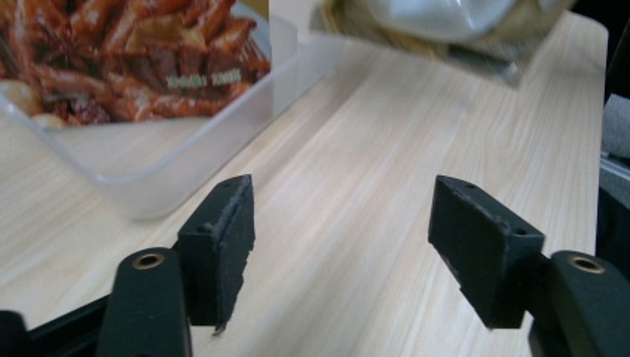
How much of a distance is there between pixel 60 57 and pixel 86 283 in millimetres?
120

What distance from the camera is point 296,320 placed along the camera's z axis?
0.160 m

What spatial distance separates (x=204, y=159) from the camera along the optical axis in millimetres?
174

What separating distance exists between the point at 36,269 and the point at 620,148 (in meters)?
1.862

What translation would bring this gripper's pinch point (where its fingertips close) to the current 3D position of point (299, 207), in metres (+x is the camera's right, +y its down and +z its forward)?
(-0.019, 0.010, 0.084)

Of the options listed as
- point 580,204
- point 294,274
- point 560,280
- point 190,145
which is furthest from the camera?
point 580,204

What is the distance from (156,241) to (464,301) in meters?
0.171

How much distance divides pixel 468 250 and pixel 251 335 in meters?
0.115

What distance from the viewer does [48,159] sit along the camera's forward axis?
0.196m

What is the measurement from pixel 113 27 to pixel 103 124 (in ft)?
0.252

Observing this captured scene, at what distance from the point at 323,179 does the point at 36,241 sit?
161 mm

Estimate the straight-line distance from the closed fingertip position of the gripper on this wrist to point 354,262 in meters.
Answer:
0.079

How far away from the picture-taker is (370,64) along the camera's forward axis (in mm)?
294

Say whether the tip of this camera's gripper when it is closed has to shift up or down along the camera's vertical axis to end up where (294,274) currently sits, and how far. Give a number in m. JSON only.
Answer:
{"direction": "down", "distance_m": 0.044}

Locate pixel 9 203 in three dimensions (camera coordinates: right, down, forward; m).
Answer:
(-0.169, 0.013, 0.178)

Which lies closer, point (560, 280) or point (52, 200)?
point (560, 280)

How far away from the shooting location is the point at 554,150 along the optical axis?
253 millimetres

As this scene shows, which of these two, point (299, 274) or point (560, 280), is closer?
point (560, 280)

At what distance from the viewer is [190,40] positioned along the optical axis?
0.568 ft

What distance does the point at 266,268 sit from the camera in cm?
17.3

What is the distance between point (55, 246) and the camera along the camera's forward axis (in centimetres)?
16.7

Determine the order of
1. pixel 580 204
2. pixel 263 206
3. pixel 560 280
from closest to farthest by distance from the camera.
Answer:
pixel 560 280, pixel 263 206, pixel 580 204

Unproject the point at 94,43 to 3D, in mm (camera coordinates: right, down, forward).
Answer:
(-115, -70, 167)

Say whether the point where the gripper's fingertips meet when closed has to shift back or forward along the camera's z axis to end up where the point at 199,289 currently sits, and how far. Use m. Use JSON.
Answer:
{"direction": "back", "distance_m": 0.043}

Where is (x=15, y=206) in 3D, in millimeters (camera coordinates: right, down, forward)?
(-165, 15, 177)

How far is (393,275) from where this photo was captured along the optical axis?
7.05 inches
